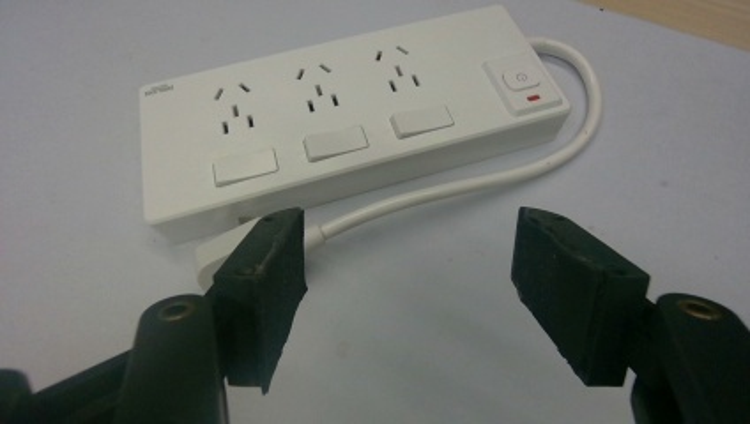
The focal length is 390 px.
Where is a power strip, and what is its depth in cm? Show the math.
Position in the image: (308, 126)
Opposite edges: (144, 168), (544, 68)
Size in pixels = √((544 - 144)² + (168 - 68)²) = 412 px
True size ≈ 21.2 cm
Distance from the camera = focal length × true size / size in pixels = 390 × 21.2 / 412 = 20.1 cm
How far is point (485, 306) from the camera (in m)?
0.172
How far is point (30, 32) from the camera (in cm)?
27.1
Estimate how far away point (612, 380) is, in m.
0.072
